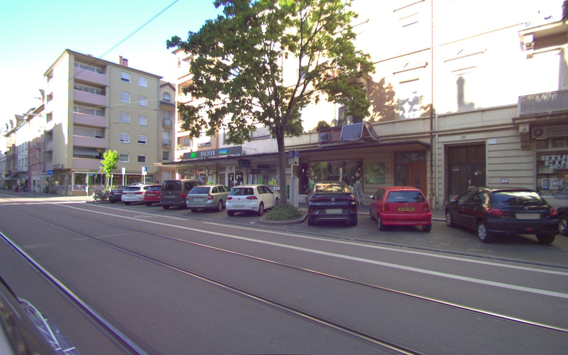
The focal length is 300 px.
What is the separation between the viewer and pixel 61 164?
38.0 metres

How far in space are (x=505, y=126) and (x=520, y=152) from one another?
131cm

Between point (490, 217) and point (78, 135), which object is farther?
point (78, 135)

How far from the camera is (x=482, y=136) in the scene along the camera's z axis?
1404 centimetres

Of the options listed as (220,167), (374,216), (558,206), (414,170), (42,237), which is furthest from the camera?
(220,167)

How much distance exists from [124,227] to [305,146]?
1323 cm

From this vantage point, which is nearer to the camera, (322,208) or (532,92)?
(322,208)

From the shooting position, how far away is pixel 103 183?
45.7m

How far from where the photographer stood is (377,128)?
57.4 feet

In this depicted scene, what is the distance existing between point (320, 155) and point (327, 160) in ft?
2.01

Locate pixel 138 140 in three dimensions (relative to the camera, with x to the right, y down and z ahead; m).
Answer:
(-20.65, -5.04, 43.25)

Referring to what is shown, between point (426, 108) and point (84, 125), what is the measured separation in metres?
39.9

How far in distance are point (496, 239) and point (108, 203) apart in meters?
25.6

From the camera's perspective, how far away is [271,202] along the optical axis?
15594 millimetres

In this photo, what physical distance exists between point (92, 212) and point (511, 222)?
1878cm

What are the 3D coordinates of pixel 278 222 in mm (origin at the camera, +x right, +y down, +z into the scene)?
(-51, 1720, 11425)

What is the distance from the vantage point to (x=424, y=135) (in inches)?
620

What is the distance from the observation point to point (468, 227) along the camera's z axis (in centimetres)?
982

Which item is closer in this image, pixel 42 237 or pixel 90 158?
pixel 42 237

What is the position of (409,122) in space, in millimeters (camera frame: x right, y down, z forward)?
(7135, -2899, 16231)

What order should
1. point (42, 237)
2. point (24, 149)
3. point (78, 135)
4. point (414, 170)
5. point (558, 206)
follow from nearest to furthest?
1. point (558, 206)
2. point (42, 237)
3. point (414, 170)
4. point (78, 135)
5. point (24, 149)

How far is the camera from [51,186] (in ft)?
146

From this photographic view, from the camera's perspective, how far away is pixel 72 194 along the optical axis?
37435 millimetres
